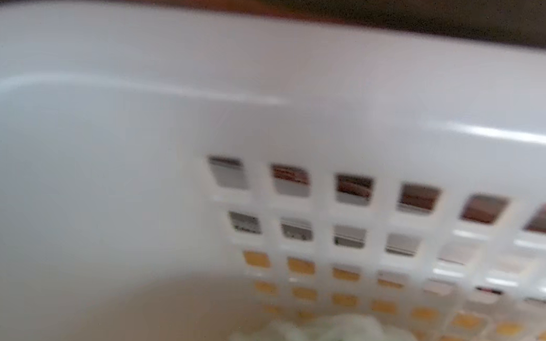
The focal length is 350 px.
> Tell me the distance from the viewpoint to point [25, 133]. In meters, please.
0.063 m
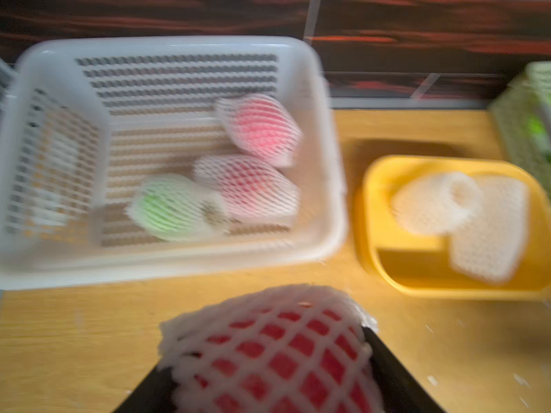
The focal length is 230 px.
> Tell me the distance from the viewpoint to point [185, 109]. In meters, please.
0.349 m
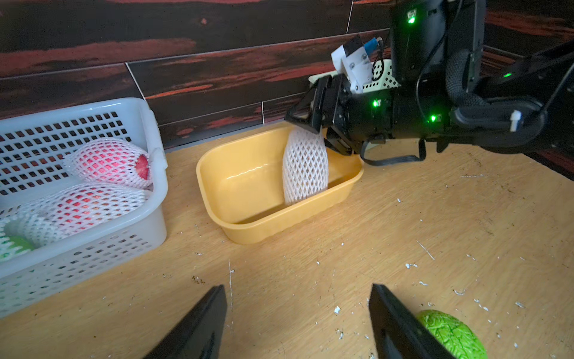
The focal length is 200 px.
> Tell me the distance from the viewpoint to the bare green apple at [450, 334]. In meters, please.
0.175 m
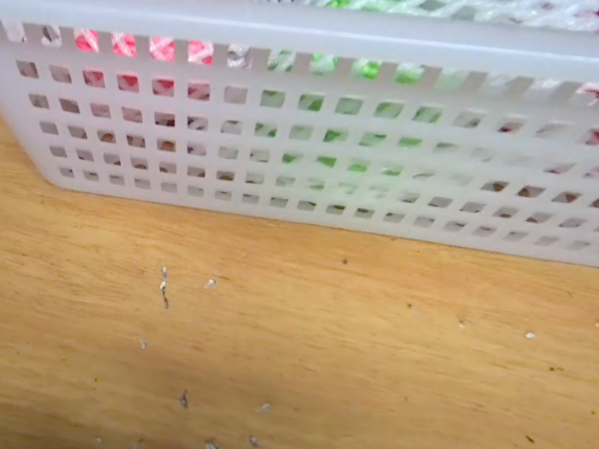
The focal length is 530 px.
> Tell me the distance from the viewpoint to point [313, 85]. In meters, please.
0.154 m
